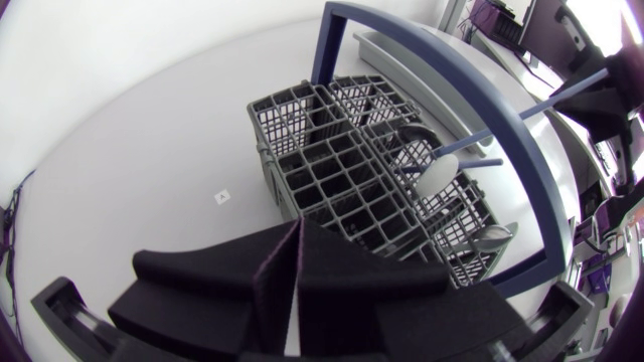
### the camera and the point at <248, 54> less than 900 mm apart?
yep

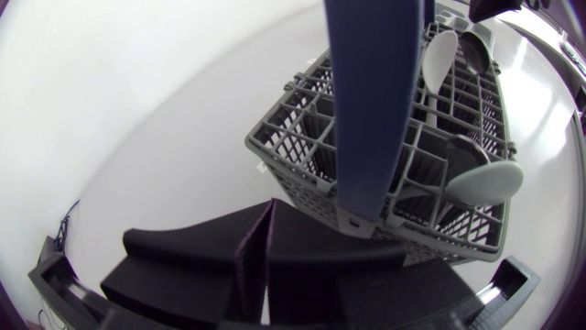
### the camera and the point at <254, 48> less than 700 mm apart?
yep

